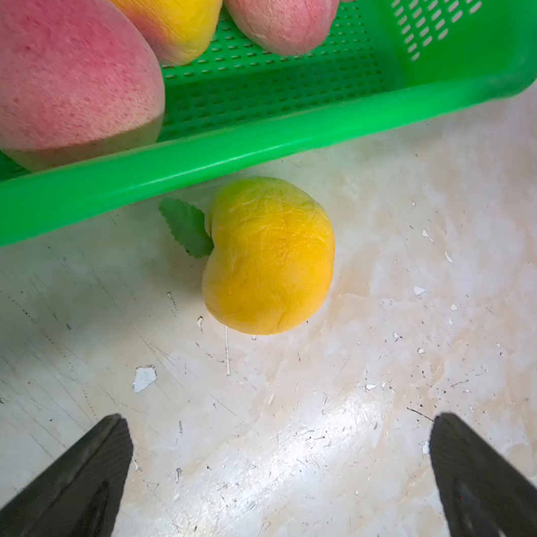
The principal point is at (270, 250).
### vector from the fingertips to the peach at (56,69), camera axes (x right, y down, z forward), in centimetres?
(-7.0, -10.3, 1.5)

